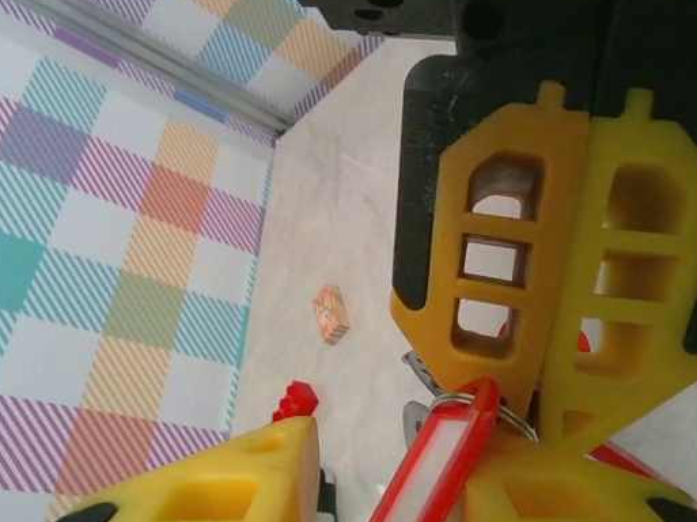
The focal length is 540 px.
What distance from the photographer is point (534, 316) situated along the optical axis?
8.1 centimetres

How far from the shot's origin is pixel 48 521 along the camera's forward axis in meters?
0.563

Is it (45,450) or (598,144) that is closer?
(598,144)

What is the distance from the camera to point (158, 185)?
77.8 cm

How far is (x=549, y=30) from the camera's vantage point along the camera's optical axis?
0.231ft

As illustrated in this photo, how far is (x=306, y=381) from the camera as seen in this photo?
56.4 centimetres

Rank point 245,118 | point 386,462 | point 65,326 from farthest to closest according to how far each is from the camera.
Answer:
point 245,118
point 65,326
point 386,462

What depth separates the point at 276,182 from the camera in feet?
2.699

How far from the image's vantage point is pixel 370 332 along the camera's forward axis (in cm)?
50.4

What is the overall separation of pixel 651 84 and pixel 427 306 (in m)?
0.044

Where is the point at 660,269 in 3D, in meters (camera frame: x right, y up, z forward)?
(0.046, -0.001, 0.077)

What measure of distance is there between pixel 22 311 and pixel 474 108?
670 millimetres

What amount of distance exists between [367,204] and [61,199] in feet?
1.304

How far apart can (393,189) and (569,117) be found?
486 mm

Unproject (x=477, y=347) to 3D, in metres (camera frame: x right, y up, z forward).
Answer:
(0.022, -0.015, 0.090)

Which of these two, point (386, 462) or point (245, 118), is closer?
point (386, 462)

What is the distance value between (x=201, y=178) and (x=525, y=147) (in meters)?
0.801

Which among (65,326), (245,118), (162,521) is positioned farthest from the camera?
(245,118)

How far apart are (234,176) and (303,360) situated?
0.398 meters

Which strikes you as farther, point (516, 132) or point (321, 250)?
point (321, 250)

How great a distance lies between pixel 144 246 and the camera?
73.1 centimetres

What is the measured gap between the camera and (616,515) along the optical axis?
60 millimetres

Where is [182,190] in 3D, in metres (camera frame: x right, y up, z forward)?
(-0.244, 0.104, 0.798)
